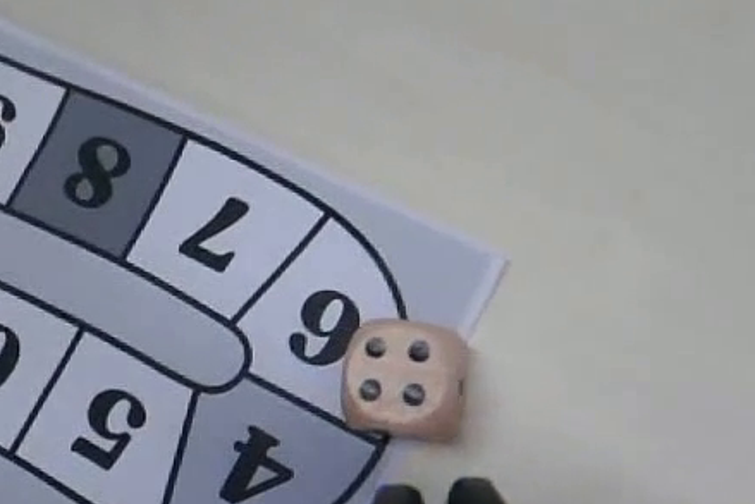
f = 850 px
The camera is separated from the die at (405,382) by 0.214 meters.
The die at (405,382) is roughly 0.031 meters across.
